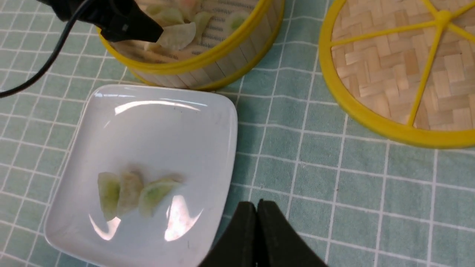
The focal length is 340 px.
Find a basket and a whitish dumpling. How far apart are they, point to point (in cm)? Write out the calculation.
Basket: at (218, 60), depth ≈ 40.8 cm
Whitish dumpling: at (108, 179), depth ≈ 43.6 cm
Difference across the image ≈ 20.6 cm
Depth difference = 43.6 − 40.8 = 2.8 cm
Distance = √(difference across the image² + depth difference²) = √(20.6² + 2.8²) = 20.8 cm
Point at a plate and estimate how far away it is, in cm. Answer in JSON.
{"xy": [160, 131], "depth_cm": 46.3}
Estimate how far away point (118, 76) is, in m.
0.525
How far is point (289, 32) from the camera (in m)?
0.455
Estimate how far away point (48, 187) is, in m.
0.502
